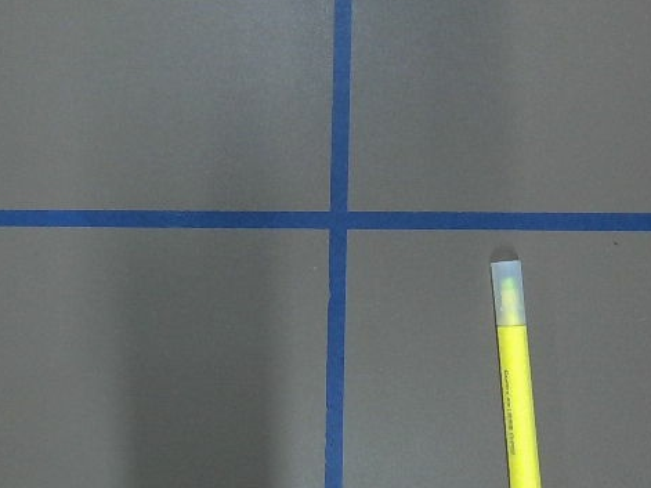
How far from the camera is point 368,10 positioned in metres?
0.380

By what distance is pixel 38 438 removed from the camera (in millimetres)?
365

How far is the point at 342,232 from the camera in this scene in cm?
37.0

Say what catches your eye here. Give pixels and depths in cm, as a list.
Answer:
- yellow pen (514,387): 35.0 cm

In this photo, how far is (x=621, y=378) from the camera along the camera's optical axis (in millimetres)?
361

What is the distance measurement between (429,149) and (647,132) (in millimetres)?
120

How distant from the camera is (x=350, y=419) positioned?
1.189 ft

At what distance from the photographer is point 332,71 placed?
0.378 metres

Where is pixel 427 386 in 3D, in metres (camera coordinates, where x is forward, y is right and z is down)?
(0.363, 0.058, 0.081)

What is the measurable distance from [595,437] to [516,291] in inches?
3.65

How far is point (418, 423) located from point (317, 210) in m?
0.134

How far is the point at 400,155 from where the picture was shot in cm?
37.3

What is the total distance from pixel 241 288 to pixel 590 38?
0.798 feet

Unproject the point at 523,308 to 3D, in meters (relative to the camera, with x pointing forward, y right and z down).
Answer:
(0.357, 0.108, 0.036)

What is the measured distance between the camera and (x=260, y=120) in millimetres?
376
